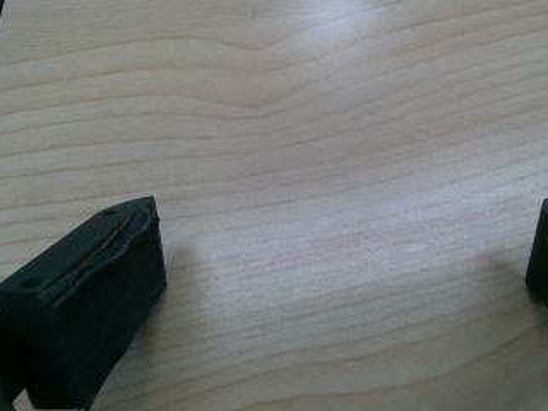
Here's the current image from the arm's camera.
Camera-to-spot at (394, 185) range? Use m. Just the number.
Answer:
0.135
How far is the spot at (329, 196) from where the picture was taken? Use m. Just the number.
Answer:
0.135
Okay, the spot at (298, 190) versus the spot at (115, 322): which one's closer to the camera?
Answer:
spot at (115, 322)
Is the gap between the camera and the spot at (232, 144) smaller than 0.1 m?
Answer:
No
